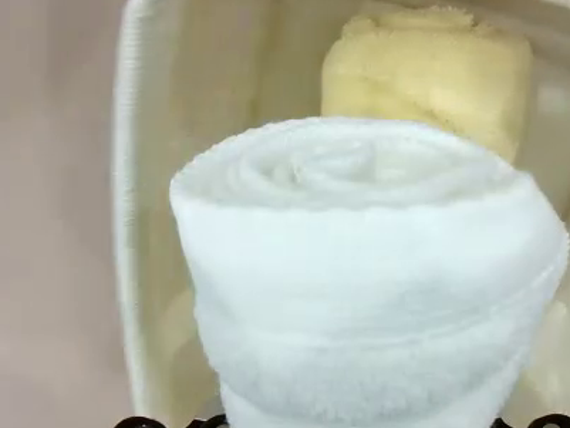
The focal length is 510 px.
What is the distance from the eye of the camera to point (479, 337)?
2.82 inches

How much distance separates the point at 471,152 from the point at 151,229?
0.10 meters

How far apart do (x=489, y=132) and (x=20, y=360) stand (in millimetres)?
379

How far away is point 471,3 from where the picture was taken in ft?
0.61

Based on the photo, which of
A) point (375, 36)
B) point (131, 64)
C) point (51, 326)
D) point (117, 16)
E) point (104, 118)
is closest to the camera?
point (131, 64)

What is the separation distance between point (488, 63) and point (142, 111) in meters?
0.11

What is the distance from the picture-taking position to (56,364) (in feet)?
1.20

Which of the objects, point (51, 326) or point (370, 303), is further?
point (51, 326)

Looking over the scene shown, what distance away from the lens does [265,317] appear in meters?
0.07

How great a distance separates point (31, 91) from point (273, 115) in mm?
134

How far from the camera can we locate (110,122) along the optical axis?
0.853 feet

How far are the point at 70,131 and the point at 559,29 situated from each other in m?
0.24

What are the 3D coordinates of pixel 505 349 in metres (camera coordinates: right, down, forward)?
(0.035, 0.021, 0.075)

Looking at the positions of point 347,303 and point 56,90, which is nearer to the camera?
point 347,303

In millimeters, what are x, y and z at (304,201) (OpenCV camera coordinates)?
(3, -2, 70)

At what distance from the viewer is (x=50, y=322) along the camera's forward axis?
342 millimetres

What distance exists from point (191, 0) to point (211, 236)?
3.36 inches

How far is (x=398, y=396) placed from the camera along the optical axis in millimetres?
73

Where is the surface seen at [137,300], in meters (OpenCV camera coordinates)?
(-0.046, 0.026, 0.155)

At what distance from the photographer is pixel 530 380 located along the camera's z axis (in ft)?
0.92

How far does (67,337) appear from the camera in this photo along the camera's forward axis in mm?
348

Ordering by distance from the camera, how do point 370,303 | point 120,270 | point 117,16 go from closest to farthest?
1. point 370,303
2. point 120,270
3. point 117,16
